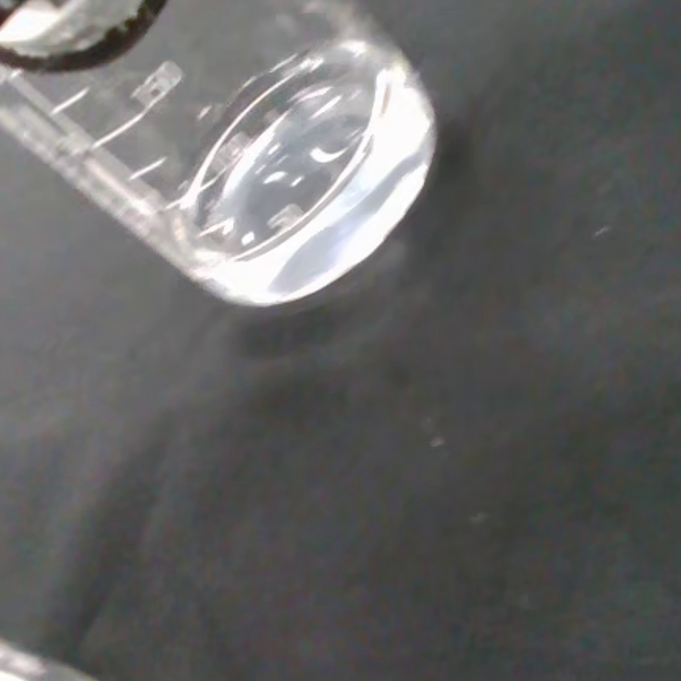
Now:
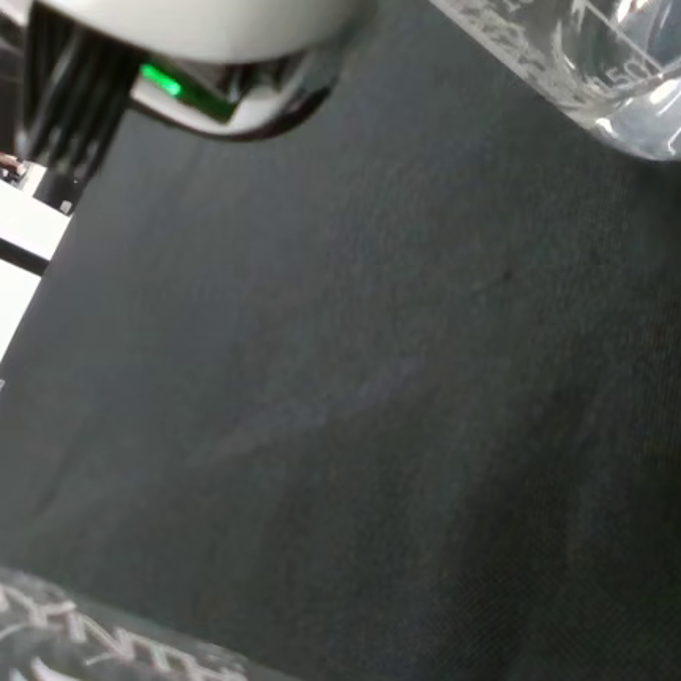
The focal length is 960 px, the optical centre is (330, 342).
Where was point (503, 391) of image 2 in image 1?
[118, 440]
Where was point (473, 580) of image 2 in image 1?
[83, 565]
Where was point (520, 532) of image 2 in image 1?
[116, 534]
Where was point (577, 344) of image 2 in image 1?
[165, 415]
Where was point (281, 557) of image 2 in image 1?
out of view
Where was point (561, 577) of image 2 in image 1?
[134, 563]
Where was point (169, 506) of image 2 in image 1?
out of view
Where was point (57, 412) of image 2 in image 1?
out of view
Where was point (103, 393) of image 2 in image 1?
out of view
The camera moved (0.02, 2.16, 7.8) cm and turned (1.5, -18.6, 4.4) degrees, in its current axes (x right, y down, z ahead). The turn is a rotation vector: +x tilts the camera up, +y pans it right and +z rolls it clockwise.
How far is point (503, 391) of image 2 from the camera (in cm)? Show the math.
Match in image 1: (118, 440)
Lens distortion: small
Corrected for the turn = (118, 440) rotated by (-1.5, 18.6, -4.4) degrees = (442, 468)
Shift in y = 468 - 391 = 77 px
Pixels from centre = 468 - 342 = 126 px
Depth = (focal length · move down - pixels from centre · move ahead) / shift = (960 · 2.16 - 126 · 7.8) / 77 = (2073.6 - 982.8) / 77 = 1090.8 / 77 = 14.2 cm
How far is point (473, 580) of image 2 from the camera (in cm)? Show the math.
Match in image 1: (83, 565)
Lens distortion: small
Corrected for the turn = (83, 565) rotated by (-1.5, 18.6, -4.4) degrees = (418, 592)
Shift in x = 418 - 473 = -55 px
Pixels from centre = 418 - 330 = 88 px
Depth = (focal length · move right - pixels from centre · move ahead) / shift = (960 · 0.02 - 88 · 7.8) / (-55) = (19.2 - 686.4) / (-55) = -667.2 / (-55) = 12.1 cm
